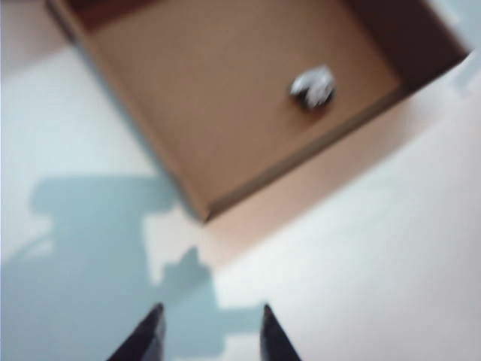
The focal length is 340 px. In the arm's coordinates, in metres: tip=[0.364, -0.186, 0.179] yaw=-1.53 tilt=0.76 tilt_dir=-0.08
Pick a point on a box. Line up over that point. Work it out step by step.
Box: at (203, 71)
Where the gripper would land: (207, 287)
Offset right in the image ≈ -0.012 m
Offset up in the image ≈ 0.158 m
Image right, in the arm's axes = (cos(yaw), sin(yaw)) = (cos(-1.53), sin(-1.53)) = (0.041, -0.999)
Image up, in the arm's axes = (-sin(yaw), cos(yaw)) = (0.999, 0.041)
Move = offset right * image right + offset up * image up = -0.012 * (0.041, -0.999) + 0.158 * (0.999, 0.041) = (0.157, 0.018) m
New position = tip + move = (0.364, -0.186) + (0.157, 0.018) = (0.521, -0.168) m
Distance to move = sqrt(0.157^2 + 0.018^2) = 0.158 m
Lined up before moving (within 0.02 m)? 0.158 >= 0.02, so no
